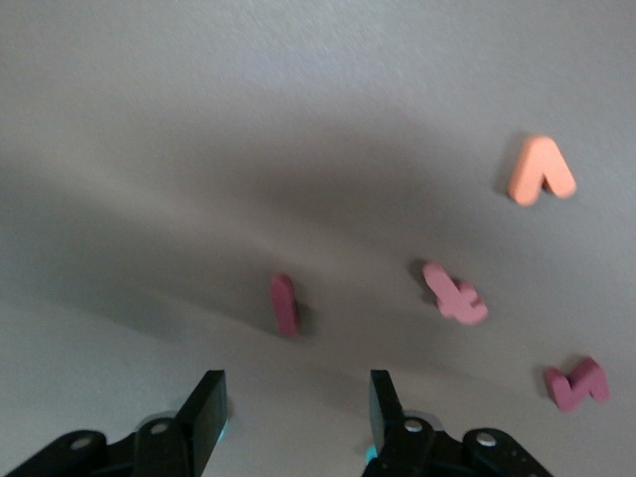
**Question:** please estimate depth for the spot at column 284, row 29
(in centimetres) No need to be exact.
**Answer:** Approx. 14 cm

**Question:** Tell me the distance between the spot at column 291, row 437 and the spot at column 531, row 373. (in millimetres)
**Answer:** Approx. 130 mm

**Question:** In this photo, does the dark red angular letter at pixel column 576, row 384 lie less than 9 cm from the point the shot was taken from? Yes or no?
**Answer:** No

